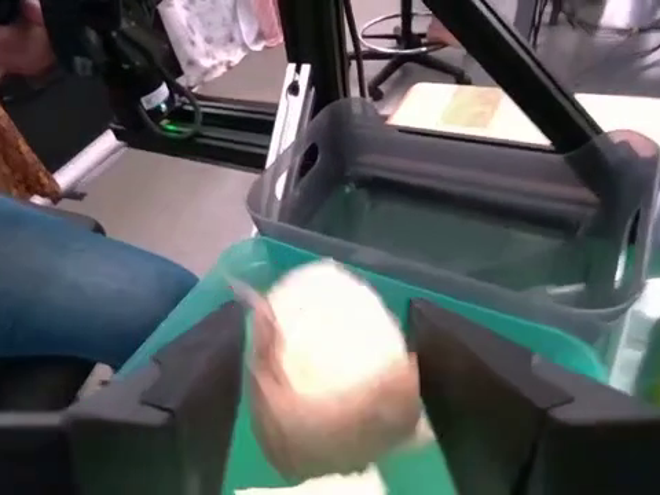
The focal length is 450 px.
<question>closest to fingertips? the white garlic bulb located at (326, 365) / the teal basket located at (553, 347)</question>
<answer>the white garlic bulb</answer>
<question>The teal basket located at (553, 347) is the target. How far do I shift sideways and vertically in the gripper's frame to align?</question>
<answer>right 4.3 inches, then down 2.0 inches</answer>
